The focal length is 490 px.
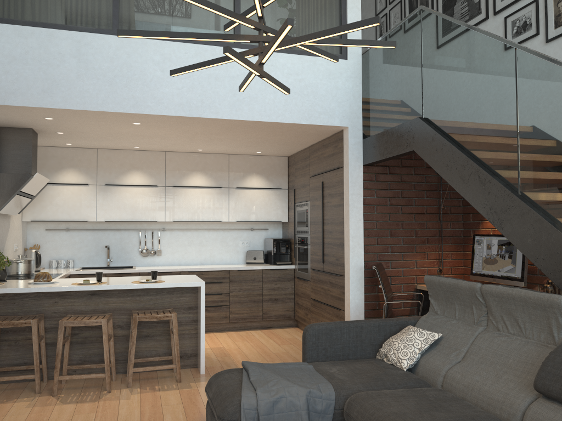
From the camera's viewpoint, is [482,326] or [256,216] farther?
[256,216]

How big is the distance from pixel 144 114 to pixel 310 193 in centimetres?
239

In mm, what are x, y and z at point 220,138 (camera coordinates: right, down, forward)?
(-703, -836, 5641)

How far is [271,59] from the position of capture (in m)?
4.82

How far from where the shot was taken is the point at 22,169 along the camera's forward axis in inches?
197

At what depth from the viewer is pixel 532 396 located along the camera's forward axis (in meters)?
2.43

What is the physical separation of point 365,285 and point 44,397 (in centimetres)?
306

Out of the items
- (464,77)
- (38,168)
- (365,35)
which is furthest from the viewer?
(365,35)

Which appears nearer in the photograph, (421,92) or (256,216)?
(421,92)

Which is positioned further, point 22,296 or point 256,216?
point 256,216

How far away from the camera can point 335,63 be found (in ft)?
16.5

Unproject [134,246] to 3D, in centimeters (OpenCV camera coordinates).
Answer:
(-201, 50, 667)

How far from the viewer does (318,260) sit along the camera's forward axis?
5.84m

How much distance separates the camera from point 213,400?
2867 mm

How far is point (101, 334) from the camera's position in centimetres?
448

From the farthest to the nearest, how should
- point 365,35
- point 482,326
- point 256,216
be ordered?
point 365,35 → point 256,216 → point 482,326

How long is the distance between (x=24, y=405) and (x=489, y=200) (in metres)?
3.70

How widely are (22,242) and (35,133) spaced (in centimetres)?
160

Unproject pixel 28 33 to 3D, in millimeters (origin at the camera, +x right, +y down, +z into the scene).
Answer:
(-2179, -1529, 4205)

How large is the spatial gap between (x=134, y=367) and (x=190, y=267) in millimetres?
1932

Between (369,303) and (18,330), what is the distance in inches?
130

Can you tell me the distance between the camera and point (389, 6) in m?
6.97

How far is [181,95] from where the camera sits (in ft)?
14.9
